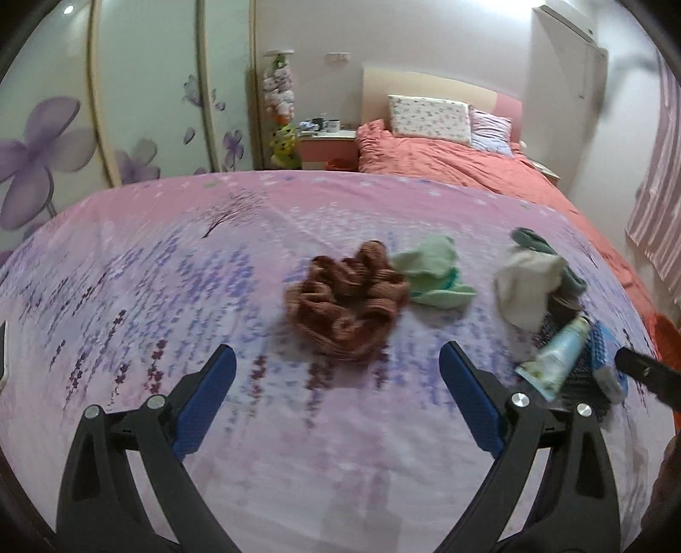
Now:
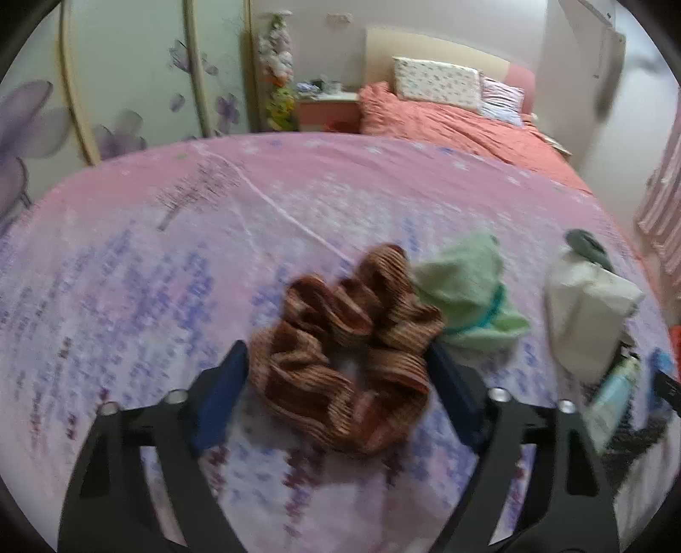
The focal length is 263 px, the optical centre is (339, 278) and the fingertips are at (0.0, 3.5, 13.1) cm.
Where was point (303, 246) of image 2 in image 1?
[316, 247]
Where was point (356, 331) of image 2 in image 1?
[353, 283]
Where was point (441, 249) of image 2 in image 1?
[413, 249]
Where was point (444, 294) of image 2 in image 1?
[411, 271]
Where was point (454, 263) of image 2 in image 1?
[417, 251]
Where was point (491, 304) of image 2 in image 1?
[447, 280]
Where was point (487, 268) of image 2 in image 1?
[440, 254]
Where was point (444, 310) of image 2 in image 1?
[410, 280]
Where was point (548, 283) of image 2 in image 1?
[498, 269]
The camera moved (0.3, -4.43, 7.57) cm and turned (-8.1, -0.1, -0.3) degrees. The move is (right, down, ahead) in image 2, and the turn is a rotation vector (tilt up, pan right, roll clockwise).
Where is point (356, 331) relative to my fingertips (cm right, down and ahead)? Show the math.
Same point in image 1: (353, 283)
Lens distortion: small
Corrected for the turn = (353, 283) rotated by (8.1, 0.1, 0.3) degrees = (354, 246)
Shift in y = 246 - 331 = -85 px
Pixels from centre = 246 - 278 = -32 px
Depth = (focal length * move down - pixels from centre * move ahead) / shift = (263 * (-4.43) - (-32) * 7.57) / (-85) = (-1165.09 - (-242.24)) / (-85) = -922.85 / (-85) = 10.9 cm
Right of the camera = (x - centre x) * depth / focal length = (356 - 339) * 10.9 / 263 = 0.7 cm
Down from the camera = (y - centre y) * depth / focal length = (331 - 278) * 10.9 / 263 = 2.2 cm
Offset = (right, down, depth) - fingertips = (0.7, 2.2, 10.9) - (0.0, 3.5, 13.1) = (0.7, -1.3, -2.2) cm
Would closing now pinch that exact spot? maybe
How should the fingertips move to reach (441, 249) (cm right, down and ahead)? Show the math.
Same point in image 1: (413, 249)
Lens distortion: small
Corrected for the turn = (413, 249) rotated by (8.1, 0.1, 0.3) degrees = (416, 211)
Shift in y = 211 - 249 = -38 px
Pixels from centre = 211 - 278 = -67 px
Depth = (focal length * move down - pixels from centre * move ahead) / shift = (263 * (-4.43) - (-67) * 7.57) / (-38) = (-1165.09 - (-507.19)) / (-38) = -657.9 / (-38) = 17.3 cm
Right of the camera ~ 7.2 cm
Down from the camera ~ -2.0 cm
Offset = (right, down, depth) - fingertips = (7.2, -2.0, 17.3) - (0.0, 3.5, 13.1) = (7.2, -5.5, 4.2) cm
Would closing now pinch that exact spot? no
